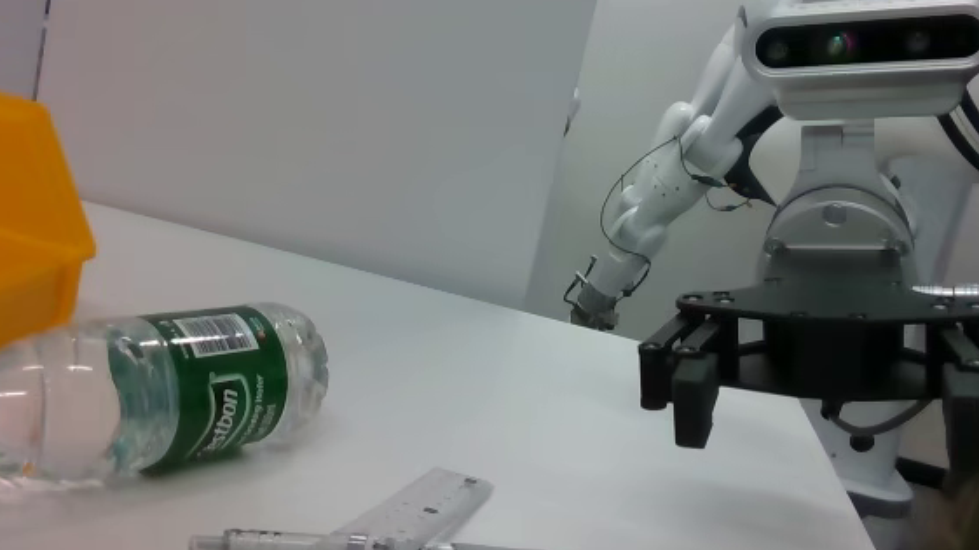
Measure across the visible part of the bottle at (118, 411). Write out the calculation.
True size ≈ 5.8 cm
Edge pixels: (109, 320), (125, 473)
Apparent size = √((125 − 109)² + (473 − 320)²) = 154 px
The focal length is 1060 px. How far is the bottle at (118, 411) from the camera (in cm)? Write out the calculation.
Depth = focal length × true size ÷ apparent size = 1060 × 5.8 ÷ 154 = 39.9 cm
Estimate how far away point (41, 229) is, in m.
0.493
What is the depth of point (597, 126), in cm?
251.6
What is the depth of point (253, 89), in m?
0.805
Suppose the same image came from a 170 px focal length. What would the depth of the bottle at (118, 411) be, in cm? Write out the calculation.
Depth = focal length × true size ÷ apparent size = 170 × 5.8 ÷ 154 = 6.4 cm
